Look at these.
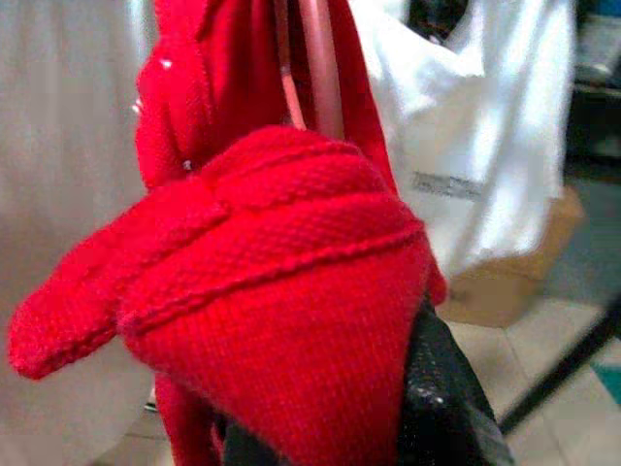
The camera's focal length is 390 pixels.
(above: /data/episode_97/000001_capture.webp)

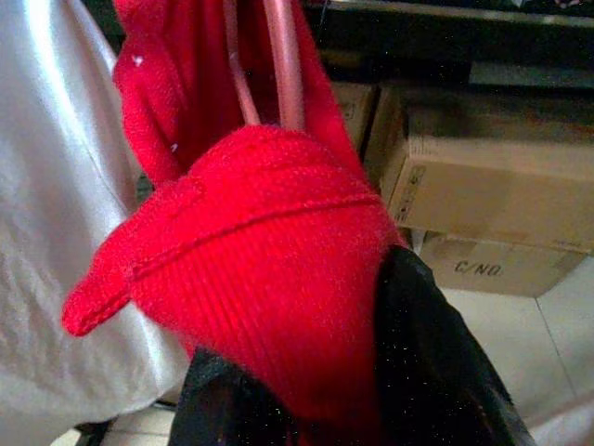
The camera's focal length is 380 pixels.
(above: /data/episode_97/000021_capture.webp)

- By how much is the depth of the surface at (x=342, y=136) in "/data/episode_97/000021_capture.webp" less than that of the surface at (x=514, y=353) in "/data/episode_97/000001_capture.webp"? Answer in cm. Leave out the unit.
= 91.5
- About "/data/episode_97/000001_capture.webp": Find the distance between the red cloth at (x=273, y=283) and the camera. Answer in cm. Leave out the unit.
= 5.3
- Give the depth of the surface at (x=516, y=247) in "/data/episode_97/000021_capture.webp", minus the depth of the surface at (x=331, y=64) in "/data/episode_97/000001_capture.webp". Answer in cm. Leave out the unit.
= 72.8
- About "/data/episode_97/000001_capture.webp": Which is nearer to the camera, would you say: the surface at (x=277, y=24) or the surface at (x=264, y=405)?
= surface at (x=264, y=405)
